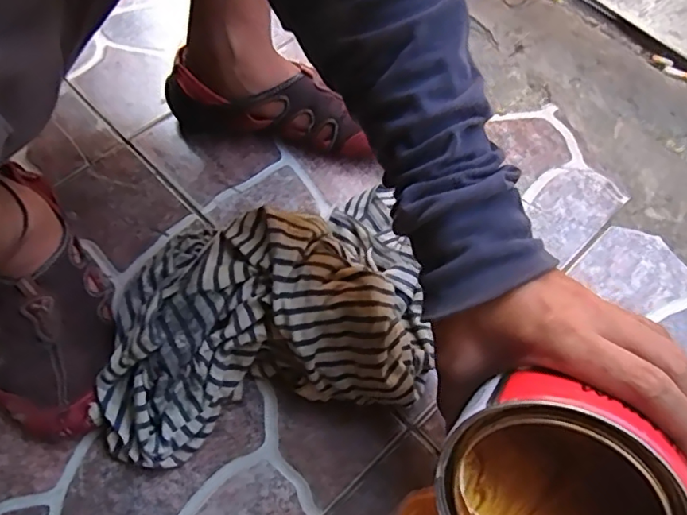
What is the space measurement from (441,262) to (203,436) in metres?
0.24

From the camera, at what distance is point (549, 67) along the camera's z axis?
66.9 cm

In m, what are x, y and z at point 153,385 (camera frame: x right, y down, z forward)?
(-0.133, 0.089, 0.377)

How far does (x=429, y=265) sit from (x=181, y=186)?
0.33 m

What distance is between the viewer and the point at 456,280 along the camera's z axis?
271mm

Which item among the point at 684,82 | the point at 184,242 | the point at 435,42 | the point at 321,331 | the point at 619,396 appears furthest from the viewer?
the point at 684,82

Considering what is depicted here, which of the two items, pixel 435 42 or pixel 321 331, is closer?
pixel 435 42

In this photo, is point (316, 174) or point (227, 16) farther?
point (316, 174)

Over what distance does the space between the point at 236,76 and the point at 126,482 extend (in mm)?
352

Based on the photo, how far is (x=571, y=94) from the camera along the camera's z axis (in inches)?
24.91

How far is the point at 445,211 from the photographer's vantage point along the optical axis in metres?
0.27

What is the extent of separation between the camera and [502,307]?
262 millimetres

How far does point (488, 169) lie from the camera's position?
273 millimetres

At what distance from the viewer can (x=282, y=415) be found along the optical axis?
0.42 metres

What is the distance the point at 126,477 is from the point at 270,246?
204 mm

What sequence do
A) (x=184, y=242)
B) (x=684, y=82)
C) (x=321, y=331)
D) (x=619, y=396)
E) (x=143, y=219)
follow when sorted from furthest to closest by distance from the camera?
(x=684, y=82)
(x=143, y=219)
(x=184, y=242)
(x=321, y=331)
(x=619, y=396)

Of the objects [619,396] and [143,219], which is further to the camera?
[143,219]

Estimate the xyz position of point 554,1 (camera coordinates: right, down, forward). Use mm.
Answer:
(282, -342, 720)

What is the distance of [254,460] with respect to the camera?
0.41 meters

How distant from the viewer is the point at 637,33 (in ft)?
2.22

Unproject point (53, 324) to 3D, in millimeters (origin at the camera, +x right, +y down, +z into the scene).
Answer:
(-226, 52, 421)

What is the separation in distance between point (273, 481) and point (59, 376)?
181mm

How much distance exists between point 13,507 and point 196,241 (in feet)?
0.77
